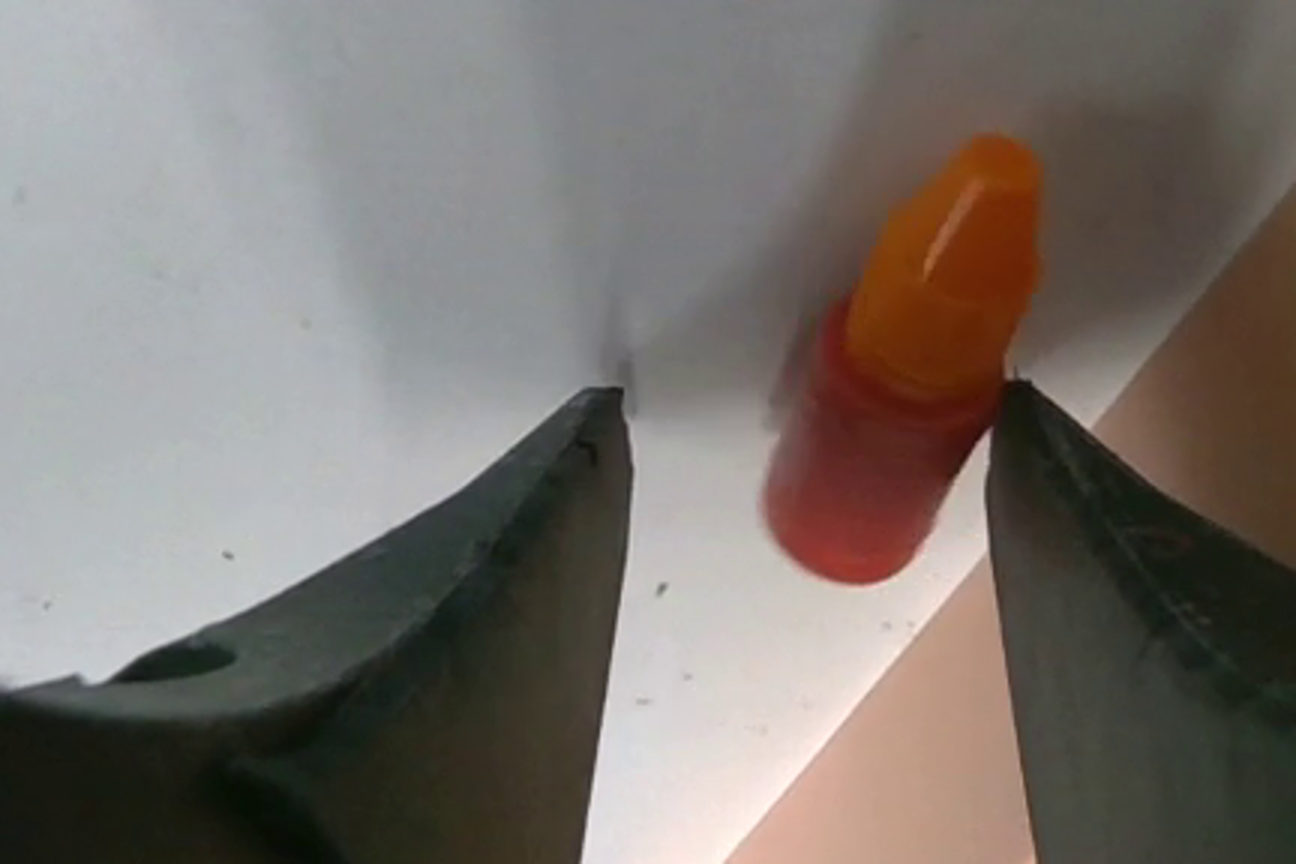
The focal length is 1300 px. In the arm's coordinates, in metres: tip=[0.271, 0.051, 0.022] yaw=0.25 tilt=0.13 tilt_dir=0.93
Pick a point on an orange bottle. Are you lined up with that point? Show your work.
Orange bottle: at (898, 394)
Where the gripper would land: (807, 412)
Gap right in the image: about 0.010 m
Gap up in the image: about 0.008 m
Image right, in the arm's axes = (cos(yaw), sin(yaw)) = (cos(0.25), sin(0.25)) = (0.969, 0.247)
Image up, in the arm's axes = (-sin(yaw), cos(yaw)) = (-0.247, 0.969)
Move = gap right * image right + gap up * image up = 0.010 * (0.969, 0.247) + 0.008 * (-0.247, 0.969) = (0.008, 0.010) m
New position = tip + move = (0.271, 0.051) + (0.008, 0.010) = (0.279, 0.061) m
Distance to move = sqrt(0.008^2 + 0.010^2) = 0.013 m
Lined up (within 0.02 m)? 0.013 < 0.02, so yes
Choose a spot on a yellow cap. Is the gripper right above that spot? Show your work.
Yellow cap: at (943, 289)
Where the gripper would land: (807, 412)
Gap right in the image: about 0.014 m
Gap up in the image: about 0.023 m
Image right, in the arm's axes = (cos(yaw), sin(yaw)) = (cos(0.25), sin(0.25)) = (0.969, 0.247)
Image up, in the arm's axes = (-sin(yaw), cos(yaw)) = (-0.247, 0.969)
Move = gap right * image right + gap up * image up = 0.014 * (0.969, 0.247) + 0.023 * (-0.247, 0.969) = (0.008, 0.026) m
New position = tip + move = (0.271, 0.051) + (0.008, 0.026) = (0.279, 0.077) m
Distance to move = sqrt(0.008^2 + 0.026^2) = 0.027 m
Lined up (within 0.02 m)? 0.027 >= 0.02, so no
